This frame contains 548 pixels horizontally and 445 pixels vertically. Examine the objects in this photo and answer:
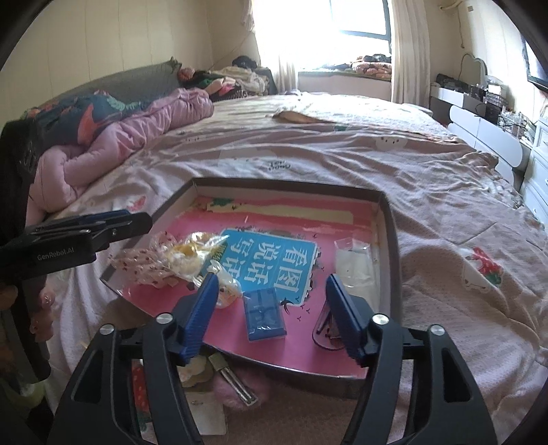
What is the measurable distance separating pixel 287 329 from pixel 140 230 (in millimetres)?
150

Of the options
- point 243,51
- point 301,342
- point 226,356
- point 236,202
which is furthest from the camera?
point 243,51

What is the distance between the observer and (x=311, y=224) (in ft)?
0.878

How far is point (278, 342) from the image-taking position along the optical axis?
0.159m

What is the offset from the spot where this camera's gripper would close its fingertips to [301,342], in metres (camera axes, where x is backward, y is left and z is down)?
(-0.027, -0.024, 0.063)

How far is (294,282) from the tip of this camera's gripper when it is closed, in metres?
0.080

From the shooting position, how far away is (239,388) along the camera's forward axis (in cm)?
10.9

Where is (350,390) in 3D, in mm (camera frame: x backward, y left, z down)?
(-115, -60, 126)

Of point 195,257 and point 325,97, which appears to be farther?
point 325,97

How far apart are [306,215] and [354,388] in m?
0.215

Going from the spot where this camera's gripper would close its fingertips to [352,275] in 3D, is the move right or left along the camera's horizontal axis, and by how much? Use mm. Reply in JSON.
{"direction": "right", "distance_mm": 67}

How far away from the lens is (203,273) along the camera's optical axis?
0.197 meters

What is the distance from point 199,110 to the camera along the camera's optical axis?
1.001 metres

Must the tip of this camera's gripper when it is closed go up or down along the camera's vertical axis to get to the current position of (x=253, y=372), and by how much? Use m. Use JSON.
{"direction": "down", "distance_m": 0.066}

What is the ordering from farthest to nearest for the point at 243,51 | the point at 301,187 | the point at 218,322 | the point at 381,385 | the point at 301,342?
the point at 243,51 → the point at 301,187 → the point at 218,322 → the point at 301,342 → the point at 381,385

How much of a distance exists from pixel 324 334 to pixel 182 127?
114.0 centimetres

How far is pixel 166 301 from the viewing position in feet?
0.647

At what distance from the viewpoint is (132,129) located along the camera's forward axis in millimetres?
705

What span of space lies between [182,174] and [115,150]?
19.36 inches

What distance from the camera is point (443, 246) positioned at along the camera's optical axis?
0.175 meters

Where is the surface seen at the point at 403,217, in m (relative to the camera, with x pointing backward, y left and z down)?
(-0.233, -0.170, -0.009)

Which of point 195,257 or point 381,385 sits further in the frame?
point 195,257

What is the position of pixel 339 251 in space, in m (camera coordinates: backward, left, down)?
(-0.182, -0.061, 0.024)

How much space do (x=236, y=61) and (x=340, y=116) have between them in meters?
2.280

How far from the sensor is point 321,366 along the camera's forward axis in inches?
5.44

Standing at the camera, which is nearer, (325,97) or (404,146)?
(404,146)

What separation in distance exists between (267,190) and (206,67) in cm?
295.9
